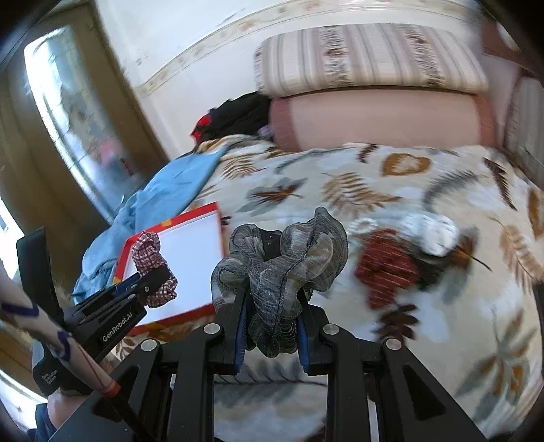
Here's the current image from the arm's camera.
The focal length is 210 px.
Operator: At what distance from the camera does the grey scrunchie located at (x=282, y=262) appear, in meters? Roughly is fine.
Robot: Somewhere near 0.10 meters.
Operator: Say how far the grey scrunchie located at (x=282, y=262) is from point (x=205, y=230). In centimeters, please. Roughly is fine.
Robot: Around 36 centimeters, point to point.
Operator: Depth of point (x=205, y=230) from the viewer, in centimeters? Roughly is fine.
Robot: That's 43 centimeters.
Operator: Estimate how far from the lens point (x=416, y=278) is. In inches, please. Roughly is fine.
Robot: It's roughly 7 inches from the lens.
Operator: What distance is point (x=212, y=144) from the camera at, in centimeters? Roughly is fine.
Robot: Depth: 78 centimeters.
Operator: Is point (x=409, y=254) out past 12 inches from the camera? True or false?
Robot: False.
